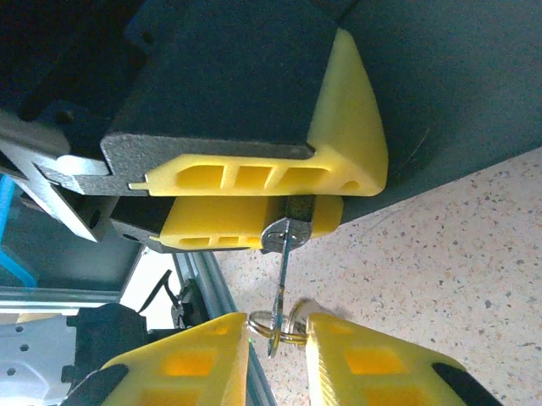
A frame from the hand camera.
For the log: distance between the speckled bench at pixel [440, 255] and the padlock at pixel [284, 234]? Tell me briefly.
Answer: roughly 15.3 cm
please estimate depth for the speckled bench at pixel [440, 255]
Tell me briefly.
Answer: It's 21.0 cm away.
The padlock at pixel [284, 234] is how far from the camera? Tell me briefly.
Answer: Depth: 10.0 cm.
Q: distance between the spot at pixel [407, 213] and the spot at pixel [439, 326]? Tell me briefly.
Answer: roughly 7.6 cm
